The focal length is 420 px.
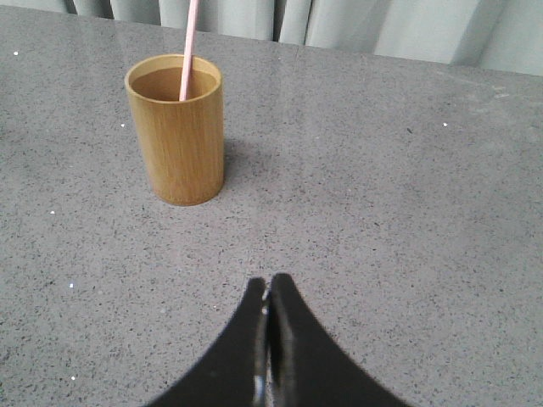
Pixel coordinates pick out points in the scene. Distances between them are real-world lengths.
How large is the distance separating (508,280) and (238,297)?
25.2cm

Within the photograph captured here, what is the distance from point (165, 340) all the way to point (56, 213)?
0.180m

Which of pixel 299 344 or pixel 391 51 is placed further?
pixel 391 51

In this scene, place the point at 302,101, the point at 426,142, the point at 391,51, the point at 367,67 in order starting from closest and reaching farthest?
the point at 426,142
the point at 302,101
the point at 367,67
the point at 391,51

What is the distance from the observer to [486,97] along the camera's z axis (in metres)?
0.607

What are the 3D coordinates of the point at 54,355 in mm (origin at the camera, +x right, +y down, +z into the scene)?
(-164, 124, 323)

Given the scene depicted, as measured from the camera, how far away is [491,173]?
496 millimetres

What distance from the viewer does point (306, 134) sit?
1.733 feet

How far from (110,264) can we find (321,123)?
310mm

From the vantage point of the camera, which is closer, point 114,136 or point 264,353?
point 264,353

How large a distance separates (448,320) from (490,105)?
0.365 m

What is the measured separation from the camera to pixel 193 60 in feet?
1.276

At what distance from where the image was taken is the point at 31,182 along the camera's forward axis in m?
0.444

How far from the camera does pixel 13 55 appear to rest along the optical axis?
0.612 metres

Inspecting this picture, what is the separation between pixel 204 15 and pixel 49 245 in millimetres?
478

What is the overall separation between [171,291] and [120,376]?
7.7 cm

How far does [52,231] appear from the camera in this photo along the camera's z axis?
40.2cm

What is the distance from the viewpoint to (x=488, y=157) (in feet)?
1.694

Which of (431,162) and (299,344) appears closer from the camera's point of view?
(299,344)

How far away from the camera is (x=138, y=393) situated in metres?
0.309

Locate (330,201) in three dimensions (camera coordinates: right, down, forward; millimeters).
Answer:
(67, 8, 451)

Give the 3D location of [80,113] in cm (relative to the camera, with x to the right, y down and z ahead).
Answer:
(-23.7, -10.1, 53.0)

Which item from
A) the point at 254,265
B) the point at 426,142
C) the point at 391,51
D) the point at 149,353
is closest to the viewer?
the point at 149,353
